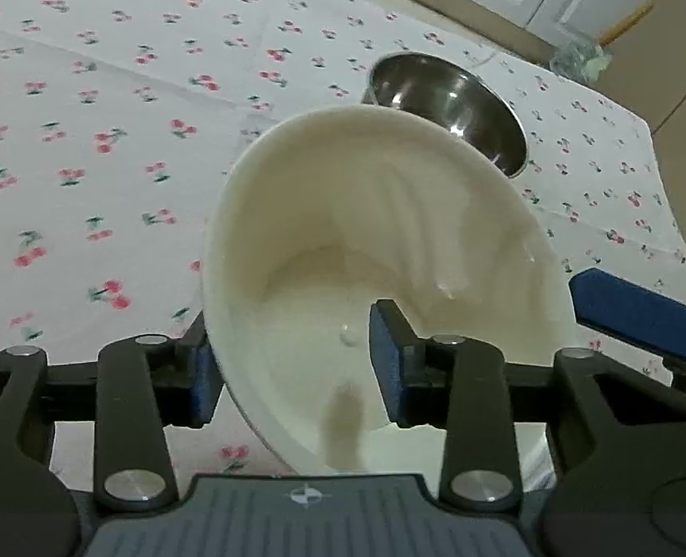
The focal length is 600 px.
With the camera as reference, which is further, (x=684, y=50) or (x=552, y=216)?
(x=684, y=50)

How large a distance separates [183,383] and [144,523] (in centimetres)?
4.2

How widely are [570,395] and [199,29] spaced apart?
30.9cm

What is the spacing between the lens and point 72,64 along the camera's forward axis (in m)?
0.267

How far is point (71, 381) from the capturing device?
0.090 metres

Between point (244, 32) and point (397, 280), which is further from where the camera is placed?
point (244, 32)

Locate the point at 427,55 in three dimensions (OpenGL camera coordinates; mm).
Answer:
(56, 144, -368)

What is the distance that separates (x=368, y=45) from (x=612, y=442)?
352mm

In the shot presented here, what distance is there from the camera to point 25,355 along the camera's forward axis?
0.294ft

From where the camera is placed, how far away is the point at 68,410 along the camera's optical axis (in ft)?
0.295

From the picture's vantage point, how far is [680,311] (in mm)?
195

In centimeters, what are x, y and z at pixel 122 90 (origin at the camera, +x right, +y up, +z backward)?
(-10.8, 9.0, -26.9)

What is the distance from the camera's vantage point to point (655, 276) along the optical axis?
14.53 inches

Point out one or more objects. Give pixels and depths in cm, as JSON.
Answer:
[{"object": "cloth", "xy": [25, 111], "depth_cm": 23.9}, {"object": "white bowl", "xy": [386, 240], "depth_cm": 19.1}]

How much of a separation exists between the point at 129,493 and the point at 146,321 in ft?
0.516

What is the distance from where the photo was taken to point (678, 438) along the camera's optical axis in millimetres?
70

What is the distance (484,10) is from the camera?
66.03 inches

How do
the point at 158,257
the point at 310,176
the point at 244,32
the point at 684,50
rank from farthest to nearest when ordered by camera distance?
the point at 684,50, the point at 244,32, the point at 158,257, the point at 310,176
